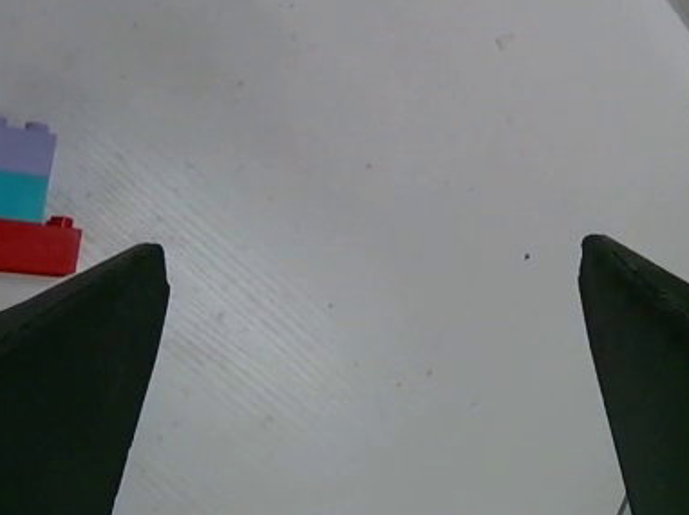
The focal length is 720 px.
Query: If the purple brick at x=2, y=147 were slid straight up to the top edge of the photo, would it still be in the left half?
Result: Yes
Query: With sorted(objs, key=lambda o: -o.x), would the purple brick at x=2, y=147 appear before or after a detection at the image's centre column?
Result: After
